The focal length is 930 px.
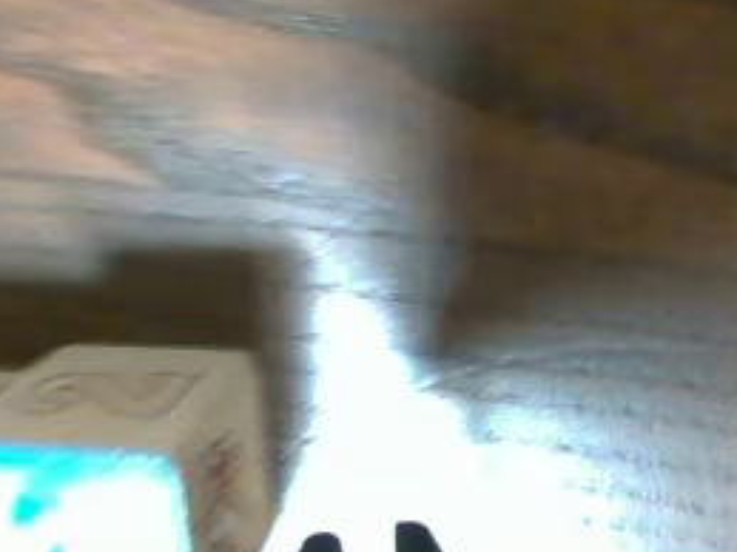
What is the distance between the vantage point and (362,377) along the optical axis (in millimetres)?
119

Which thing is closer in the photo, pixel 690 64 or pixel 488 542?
pixel 690 64

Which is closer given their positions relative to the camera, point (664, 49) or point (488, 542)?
point (664, 49)

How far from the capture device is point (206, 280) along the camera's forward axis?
0.119 m

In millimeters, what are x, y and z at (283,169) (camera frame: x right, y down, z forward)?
(-11, -13, 113)

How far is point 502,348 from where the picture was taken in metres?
0.115

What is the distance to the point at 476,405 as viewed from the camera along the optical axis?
4.62 inches

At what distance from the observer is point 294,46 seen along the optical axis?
0.108 metres

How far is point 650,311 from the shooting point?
11.0cm

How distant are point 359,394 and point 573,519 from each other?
0.032 m

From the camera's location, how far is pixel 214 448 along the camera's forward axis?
108mm

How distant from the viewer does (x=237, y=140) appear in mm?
113

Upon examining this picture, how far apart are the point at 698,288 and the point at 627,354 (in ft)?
0.037

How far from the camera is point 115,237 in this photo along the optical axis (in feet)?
0.395

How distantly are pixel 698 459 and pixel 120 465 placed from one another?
0.225ft

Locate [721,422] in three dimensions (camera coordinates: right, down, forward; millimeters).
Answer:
(42, 18, 112)

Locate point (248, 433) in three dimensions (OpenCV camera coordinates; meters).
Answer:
(-0.016, 0.020, 0.119)

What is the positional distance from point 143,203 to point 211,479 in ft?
0.120
